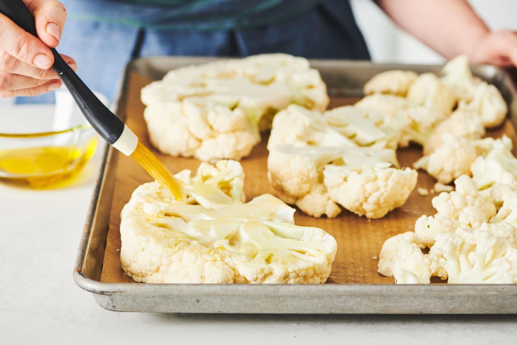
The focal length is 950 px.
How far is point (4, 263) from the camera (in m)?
0.671
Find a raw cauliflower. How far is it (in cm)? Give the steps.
Position in the image: (219, 235)
Edges: (120, 224), (336, 249)
Apparent span = √((336 - 120)² + (249 - 224)²) = 217 px
True span ≈ 14.8 cm
Distance from the camera = focal length · true span / apparent span = 950 · 14.8 / 217 = 64.8 cm
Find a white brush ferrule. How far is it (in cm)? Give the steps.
Position in the image: (126, 142)
Edges: (124, 153), (129, 127)
Apparent span = √((129 - 124)² + (153 - 127)²) = 26 px
True span ≈ 1.8 cm
Distance from the camera = focal length · true span / apparent span = 950 · 1.8 / 26 = 65.8 cm
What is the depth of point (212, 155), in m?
0.827
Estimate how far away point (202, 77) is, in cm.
91.1
